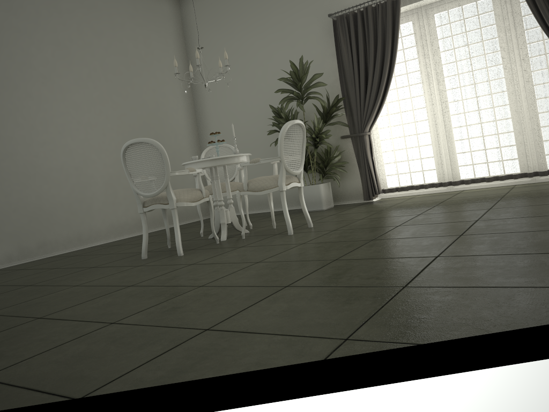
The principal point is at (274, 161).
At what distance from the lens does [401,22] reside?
617 cm

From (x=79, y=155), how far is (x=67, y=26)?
1.76 meters

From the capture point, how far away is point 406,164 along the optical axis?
20.6 ft

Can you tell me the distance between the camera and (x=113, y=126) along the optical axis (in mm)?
6790

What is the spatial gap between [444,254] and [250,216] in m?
4.70

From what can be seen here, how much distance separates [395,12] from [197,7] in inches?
141

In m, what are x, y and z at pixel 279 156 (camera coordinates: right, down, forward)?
(0.05, -0.04, 4.37)

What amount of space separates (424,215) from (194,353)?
312cm

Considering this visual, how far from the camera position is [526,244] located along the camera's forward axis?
8.37 ft

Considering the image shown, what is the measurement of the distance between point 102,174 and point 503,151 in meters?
5.18

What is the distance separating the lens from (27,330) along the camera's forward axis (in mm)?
2328

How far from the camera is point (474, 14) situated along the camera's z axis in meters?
5.73

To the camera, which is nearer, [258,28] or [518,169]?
[518,169]

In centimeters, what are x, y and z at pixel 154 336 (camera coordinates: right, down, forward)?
(-49, 71, 191)

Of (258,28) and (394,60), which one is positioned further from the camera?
(258,28)

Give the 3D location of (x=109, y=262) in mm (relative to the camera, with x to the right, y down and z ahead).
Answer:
(-1533, 937, 4401)

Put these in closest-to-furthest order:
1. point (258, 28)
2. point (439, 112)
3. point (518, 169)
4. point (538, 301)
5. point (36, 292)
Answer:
point (538, 301), point (36, 292), point (518, 169), point (439, 112), point (258, 28)

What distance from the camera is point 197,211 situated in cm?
797

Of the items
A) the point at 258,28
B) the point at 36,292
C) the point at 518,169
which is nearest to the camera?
the point at 36,292

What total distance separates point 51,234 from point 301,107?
3474mm

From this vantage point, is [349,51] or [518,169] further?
[349,51]

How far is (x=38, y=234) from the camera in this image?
5.65m

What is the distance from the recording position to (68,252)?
19.1ft
